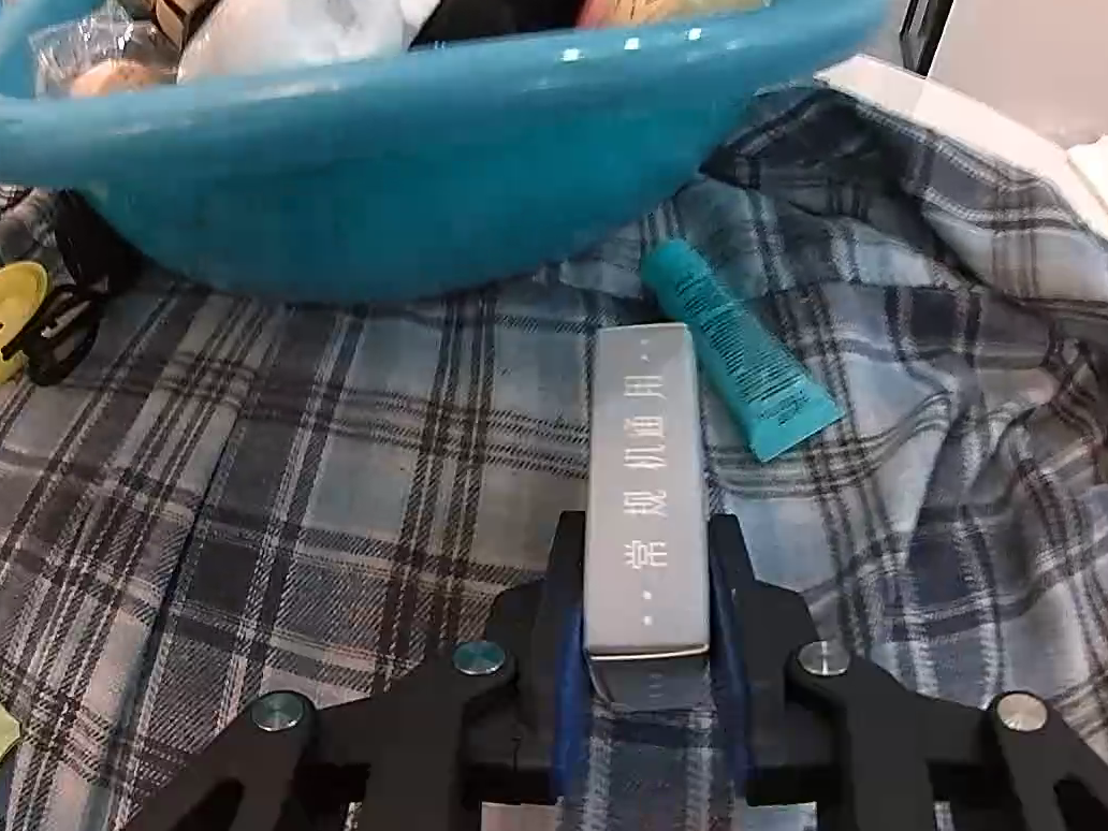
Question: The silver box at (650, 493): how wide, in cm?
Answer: 1.9 centimeters

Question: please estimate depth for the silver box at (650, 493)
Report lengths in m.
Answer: 0.107 meters

